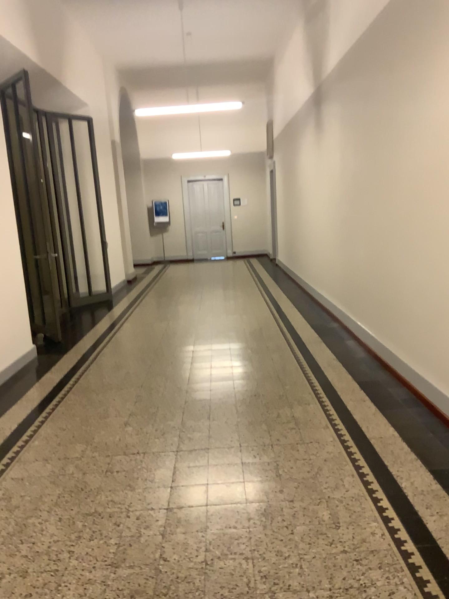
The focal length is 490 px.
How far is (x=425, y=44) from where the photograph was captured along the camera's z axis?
3281mm

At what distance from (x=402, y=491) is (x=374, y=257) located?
8.11 ft

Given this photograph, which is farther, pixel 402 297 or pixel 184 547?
pixel 402 297

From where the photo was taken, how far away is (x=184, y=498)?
2582 mm

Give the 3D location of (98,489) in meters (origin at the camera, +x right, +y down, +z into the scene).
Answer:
(-0.69, 1.08, 2.71)

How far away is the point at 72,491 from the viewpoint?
8.88 feet

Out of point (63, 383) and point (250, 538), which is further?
point (63, 383)

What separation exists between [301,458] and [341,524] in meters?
0.64

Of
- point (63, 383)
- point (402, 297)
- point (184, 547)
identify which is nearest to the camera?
point (184, 547)

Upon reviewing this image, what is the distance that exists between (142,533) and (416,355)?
7.80 feet

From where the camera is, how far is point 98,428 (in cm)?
349

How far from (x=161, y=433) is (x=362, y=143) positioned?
3269 mm

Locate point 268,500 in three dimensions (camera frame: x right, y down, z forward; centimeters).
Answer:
(23, 106, 251)

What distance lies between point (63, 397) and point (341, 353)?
2.59 metres

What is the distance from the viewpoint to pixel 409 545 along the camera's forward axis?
6.94ft

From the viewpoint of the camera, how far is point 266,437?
3.22m

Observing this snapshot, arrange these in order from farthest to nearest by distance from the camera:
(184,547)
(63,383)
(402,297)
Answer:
1. (63,383)
2. (402,297)
3. (184,547)

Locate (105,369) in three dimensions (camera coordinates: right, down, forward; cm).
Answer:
(-117, 76, 487)

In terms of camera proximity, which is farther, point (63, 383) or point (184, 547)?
point (63, 383)

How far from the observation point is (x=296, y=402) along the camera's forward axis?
3.77 metres

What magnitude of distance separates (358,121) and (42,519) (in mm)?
4298

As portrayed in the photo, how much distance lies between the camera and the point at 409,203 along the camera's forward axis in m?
3.65

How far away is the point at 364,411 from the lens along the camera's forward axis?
3469mm
